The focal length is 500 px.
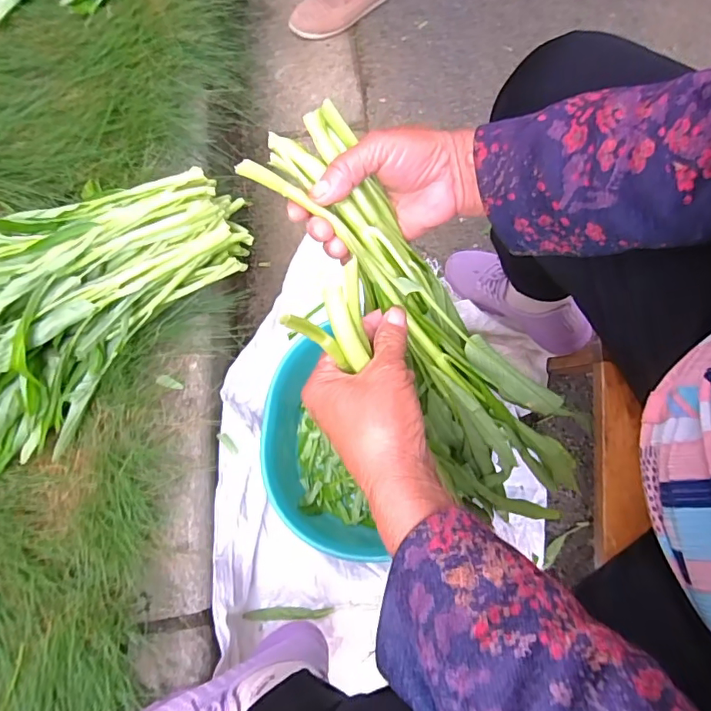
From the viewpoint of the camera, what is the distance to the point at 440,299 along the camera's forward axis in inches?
14.47

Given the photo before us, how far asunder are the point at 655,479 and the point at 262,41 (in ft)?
3.51

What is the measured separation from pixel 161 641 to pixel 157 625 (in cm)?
1.7

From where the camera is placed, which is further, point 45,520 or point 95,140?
point 95,140

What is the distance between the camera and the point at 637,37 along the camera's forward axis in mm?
896

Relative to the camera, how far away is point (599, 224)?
30.1cm

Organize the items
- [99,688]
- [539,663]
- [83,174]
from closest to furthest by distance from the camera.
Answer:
[539,663]
[99,688]
[83,174]

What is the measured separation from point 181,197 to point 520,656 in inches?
23.16

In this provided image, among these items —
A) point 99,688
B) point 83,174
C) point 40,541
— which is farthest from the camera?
point 83,174

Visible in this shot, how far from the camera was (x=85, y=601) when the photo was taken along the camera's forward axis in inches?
24.47

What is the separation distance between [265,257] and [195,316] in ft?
0.70

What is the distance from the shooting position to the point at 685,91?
0.848 feet

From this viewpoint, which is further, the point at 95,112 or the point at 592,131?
the point at 95,112

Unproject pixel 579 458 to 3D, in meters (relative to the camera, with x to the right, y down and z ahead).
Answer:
(0.332, 0.147, 0.722)

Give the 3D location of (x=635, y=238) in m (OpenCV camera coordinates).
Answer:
(0.180, -0.076, 0.299)

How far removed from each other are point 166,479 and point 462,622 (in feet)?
1.63

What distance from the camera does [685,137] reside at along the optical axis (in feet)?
0.84

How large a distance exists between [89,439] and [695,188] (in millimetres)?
691

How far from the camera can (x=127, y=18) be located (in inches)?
31.31

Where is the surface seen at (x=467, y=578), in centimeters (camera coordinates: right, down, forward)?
(5.3, 10.1, 23.7)

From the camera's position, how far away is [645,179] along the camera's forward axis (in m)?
0.27

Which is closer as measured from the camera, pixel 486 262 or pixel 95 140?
pixel 486 262

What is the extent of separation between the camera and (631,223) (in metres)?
0.29
